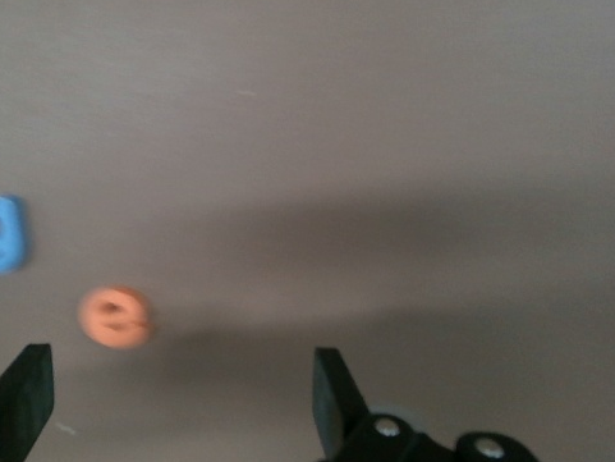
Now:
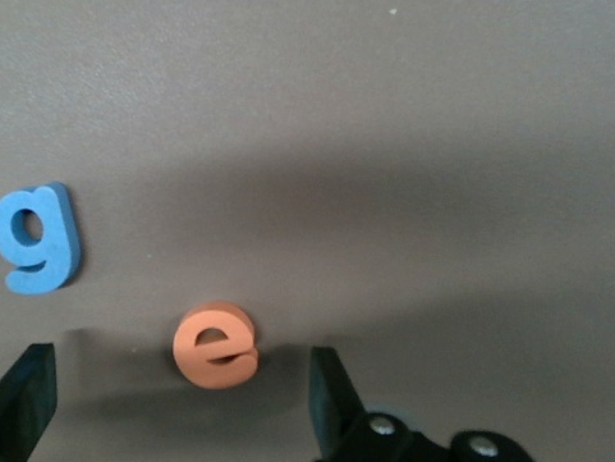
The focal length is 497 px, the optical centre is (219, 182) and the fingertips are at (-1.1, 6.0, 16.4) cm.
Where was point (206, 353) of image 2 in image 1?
[108, 320]
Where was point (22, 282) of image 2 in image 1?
out of view
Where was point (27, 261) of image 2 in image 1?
out of view
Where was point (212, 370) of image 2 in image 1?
[112, 333]
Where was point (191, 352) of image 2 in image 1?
[97, 318]
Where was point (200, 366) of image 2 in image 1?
[103, 329]
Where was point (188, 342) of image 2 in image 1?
[96, 311]
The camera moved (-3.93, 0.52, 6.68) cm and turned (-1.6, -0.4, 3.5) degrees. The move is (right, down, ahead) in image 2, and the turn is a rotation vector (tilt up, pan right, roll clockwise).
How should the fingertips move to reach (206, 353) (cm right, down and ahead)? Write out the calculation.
In image 1: (108, 320)
Lens distortion: small
Corrected for the turn = (108, 320) rotated by (1.6, 0.4, -3.5) degrees = (121, 311)
Parallax in x = 121 - 206 = -85 px
Pixels from centre = 121 - 219 = -98 px
Depth = (focal length * move right - pixels from centre * move ahead) / parallax = (497 * (-3.93) - (-98) * 6.68) / (-85) = (-1953.21 - (-654.64)) / (-85) = -1298.57 / (-85) = 15.3 cm
Right of the camera = (x - centre x) * depth / focal length = (206 - 219) * 15.3 / 497 = -0.4 cm
Down from the camera = (y - centre y) * depth / focal length = (353 - 182) * 15.3 / 497 = 5.3 cm
Offset = (right, down, depth) - fingertips = (-0.4, 5.3, 15.3) - (-1.1, 6.0, 16.4) = (0.7, -0.7, -1.1) cm
If I closed now, would that point be between the fingertips? yes
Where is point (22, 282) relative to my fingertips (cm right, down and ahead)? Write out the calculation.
In image 1: out of view, so can't triangulate
Estimated depth ≈ 15.2 cm
Right of the camera = (x - centre x) * depth / focal length = (22 - 219) * 15.2 / 497 = -6.0 cm
Down from the camera = (y - centre y) * depth / focal length = (282 - 182) * 15.2 / 497 = 3.1 cm
Offset = (right, down, depth) - fingertips = (-6.0, 3.1, 15.2) - (-1.1, 6.0, 16.4) = (-4.9, -2.9, -1.2) cm
If I closed now, would that point be between the fingertips? no
